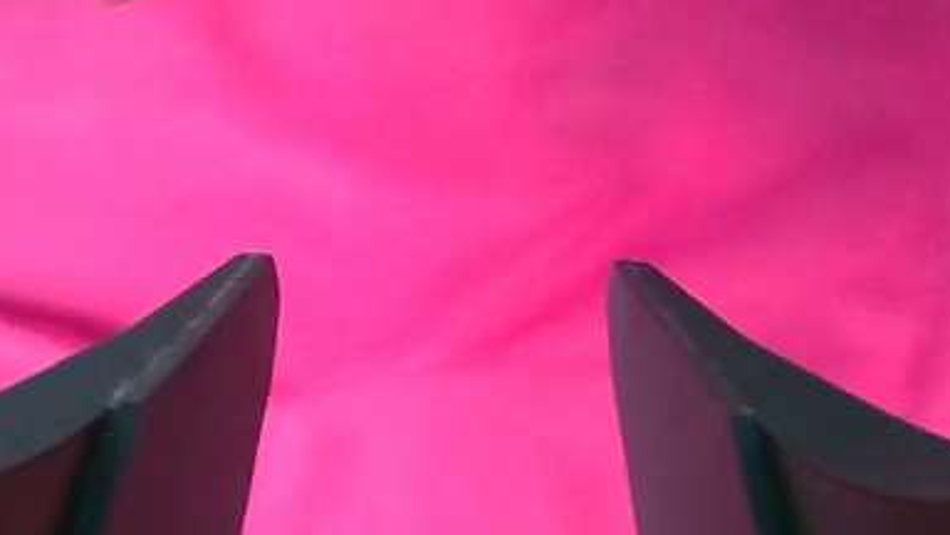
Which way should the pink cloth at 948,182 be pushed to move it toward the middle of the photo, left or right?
Left
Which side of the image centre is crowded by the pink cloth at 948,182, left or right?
Right
